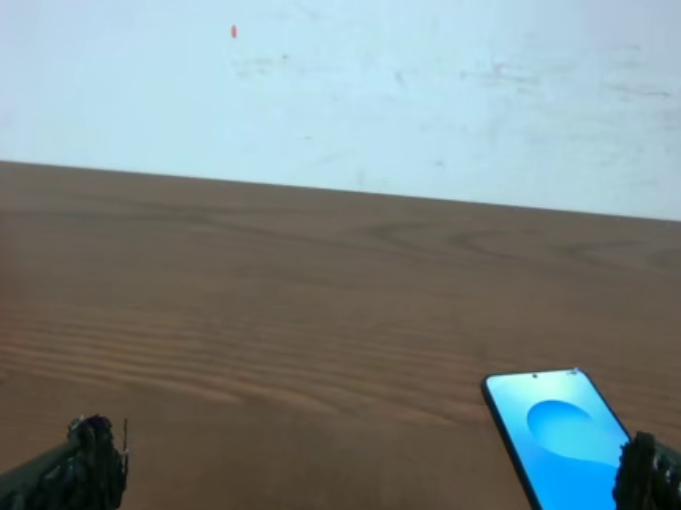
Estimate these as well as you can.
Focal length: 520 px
is the phone more right than the gripper fingers
Yes or no? -> yes
What forward distance along the tool axis separates the fingertips from the phone? Tell me briefly. -> Close to 16.5 centimeters.
